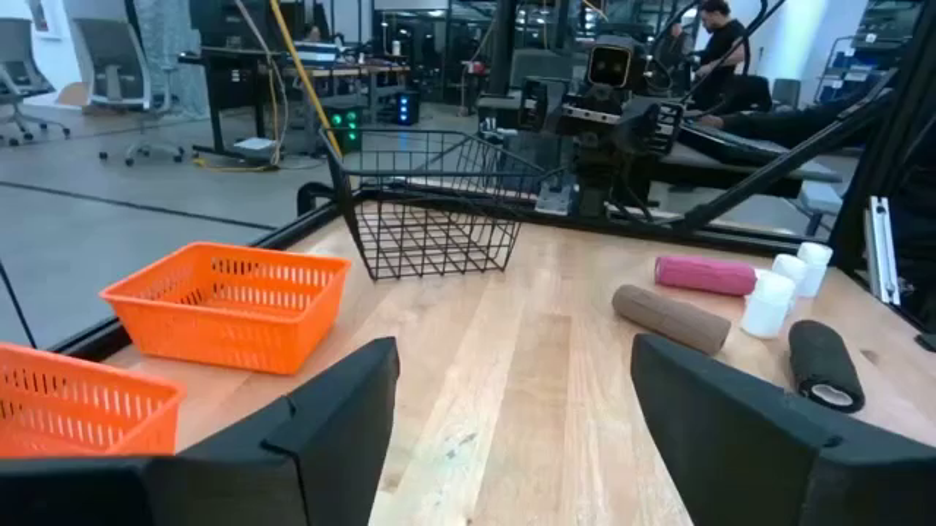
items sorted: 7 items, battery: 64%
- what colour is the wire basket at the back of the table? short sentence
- The wire basket is black.
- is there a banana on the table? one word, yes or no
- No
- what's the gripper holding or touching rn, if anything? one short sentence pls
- The gripper isn't holding anything.
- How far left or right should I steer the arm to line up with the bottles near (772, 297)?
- 28.0 cm right
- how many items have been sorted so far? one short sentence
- 7 items have been sorted so far.
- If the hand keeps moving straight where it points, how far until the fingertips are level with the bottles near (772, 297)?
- ~32.3 cm
